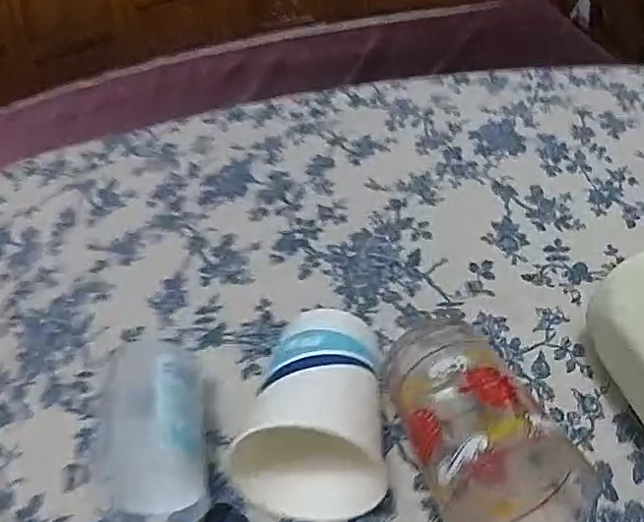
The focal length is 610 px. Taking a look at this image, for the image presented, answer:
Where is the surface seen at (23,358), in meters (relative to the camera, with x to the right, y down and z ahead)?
(-0.216, 0.060, 0.392)

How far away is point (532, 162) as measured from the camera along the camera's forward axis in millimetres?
468

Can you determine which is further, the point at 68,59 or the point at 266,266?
the point at 68,59

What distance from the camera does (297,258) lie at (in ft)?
1.37

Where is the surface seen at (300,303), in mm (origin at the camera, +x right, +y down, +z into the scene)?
(-13, 26, 382)

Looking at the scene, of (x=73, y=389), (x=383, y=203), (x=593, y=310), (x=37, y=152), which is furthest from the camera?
(x=37, y=152)

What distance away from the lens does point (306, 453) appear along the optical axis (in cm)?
25.4

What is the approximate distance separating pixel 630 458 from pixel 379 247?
218 millimetres

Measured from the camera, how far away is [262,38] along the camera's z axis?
1.14 meters

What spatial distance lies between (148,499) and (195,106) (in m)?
0.77

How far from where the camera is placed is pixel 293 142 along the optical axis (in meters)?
0.55

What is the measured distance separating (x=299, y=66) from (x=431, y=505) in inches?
33.93

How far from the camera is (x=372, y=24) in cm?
109.9

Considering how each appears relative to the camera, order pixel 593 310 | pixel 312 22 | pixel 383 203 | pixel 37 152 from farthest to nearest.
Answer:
pixel 312 22 > pixel 37 152 > pixel 383 203 > pixel 593 310

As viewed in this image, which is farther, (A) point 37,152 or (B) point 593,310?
(A) point 37,152

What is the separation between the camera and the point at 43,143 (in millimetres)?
961

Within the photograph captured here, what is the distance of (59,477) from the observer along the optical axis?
1.016ft

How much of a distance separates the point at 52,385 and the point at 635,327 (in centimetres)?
34.6

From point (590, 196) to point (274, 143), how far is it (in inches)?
11.09

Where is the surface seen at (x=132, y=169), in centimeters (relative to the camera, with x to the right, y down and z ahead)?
(-18.4, -9.1, 56.2)

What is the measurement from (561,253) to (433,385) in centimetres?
17.9

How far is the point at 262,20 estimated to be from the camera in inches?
45.92
